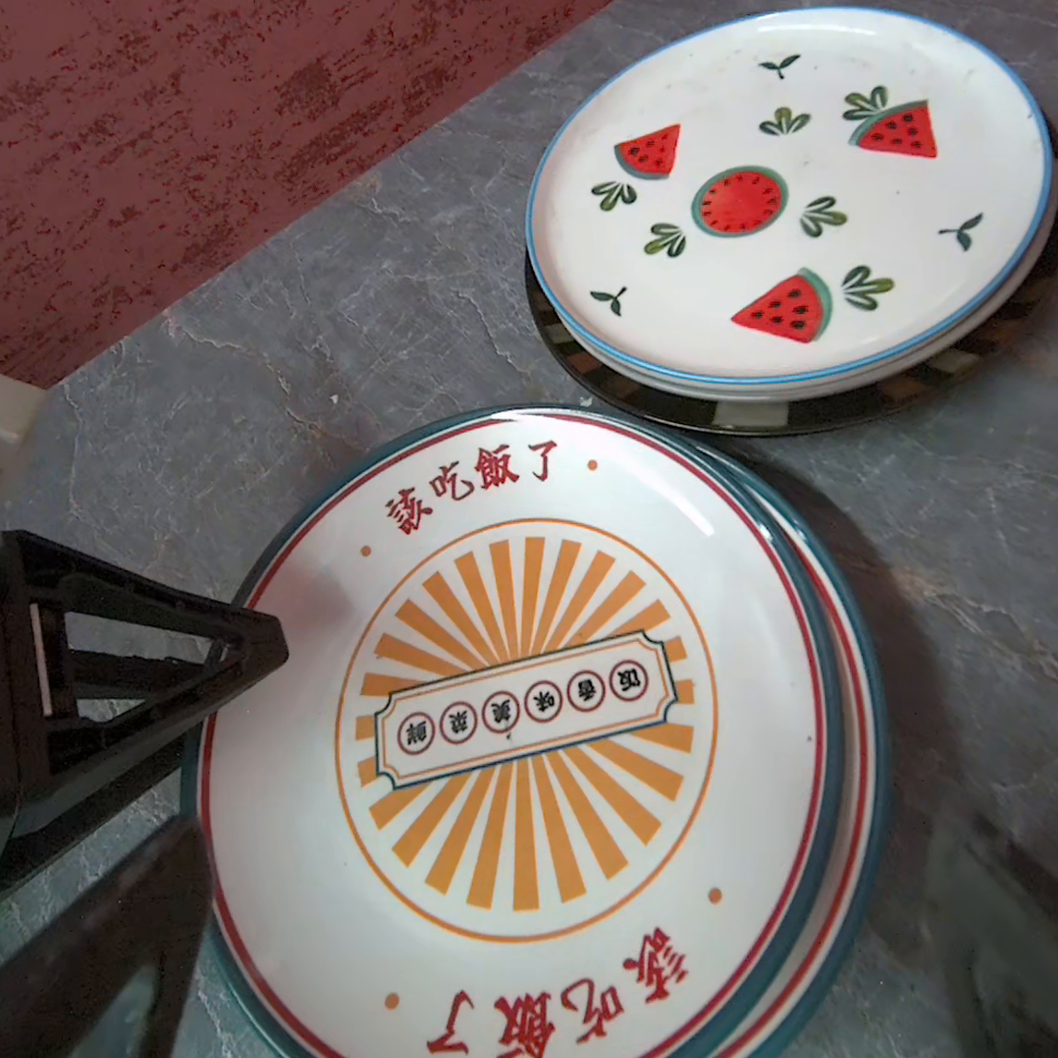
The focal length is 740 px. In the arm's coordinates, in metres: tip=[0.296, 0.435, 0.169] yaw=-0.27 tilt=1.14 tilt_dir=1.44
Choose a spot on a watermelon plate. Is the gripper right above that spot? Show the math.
Watermelon plate: at (769, 191)
Spot straight below the gripper: (695, 949)
Offset right in the image ≈ 0.066 m
Offset up in the image ≈ 0.256 m
Image right, in the arm's axes = (cos(yaw), sin(yaw)) = (cos(-0.27), sin(-0.27)) = (0.964, -0.267)
Image up, in the arm's axes = (-sin(yaw), cos(yaw)) = (0.267, 0.964)
Move = offset right * image right + offset up * image up = 0.066 * (0.964, -0.267) + 0.256 * (0.267, 0.964) = (0.132, 0.229) m
Goal = tip + move = (0.296, 0.435) + (0.132, 0.229) = (0.428, 0.664) m
Distance to move = sqrt(0.132^2 + 0.229^2) = 0.264 m
Lined up (within 0.02 m)? 0.264 >= 0.02, so no
